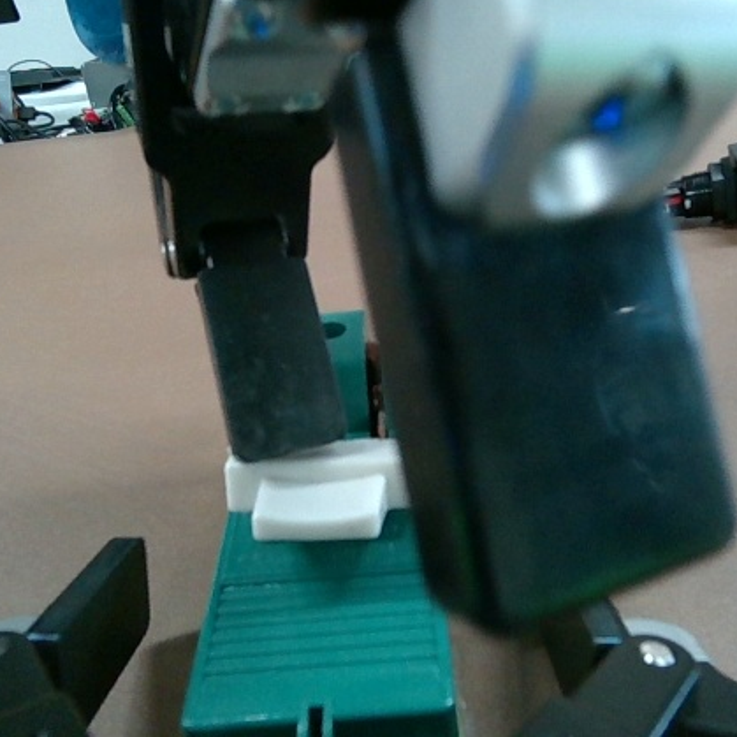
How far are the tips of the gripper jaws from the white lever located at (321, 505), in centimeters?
4.5 cm
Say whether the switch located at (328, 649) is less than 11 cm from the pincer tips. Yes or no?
Yes
